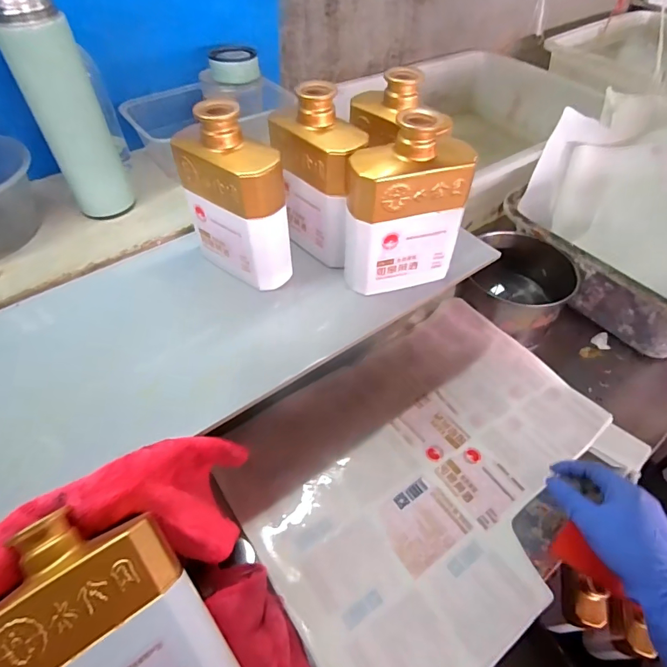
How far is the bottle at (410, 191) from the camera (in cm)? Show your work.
Edges: (408, 109), (407, 288)
True size ≈ 16.7 cm
Apparent size = √((408 − 407)² + (288 − 109)²) = 179 px
Focal length ≈ 430 px
Distance from the camera = focal length × true size ÷ apparent size = 430 × 16.7 ÷ 179 = 40.1 cm
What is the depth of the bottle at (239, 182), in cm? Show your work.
Edges: (209, 99), (267, 291)
True size ≈ 19.2 cm
Apparent size = √((267 − 209)² + (291 − 99)²) = 201 px
Distance from the camera = focal length × true size ÷ apparent size = 430 × 19.2 ÷ 201 = 41.1 cm
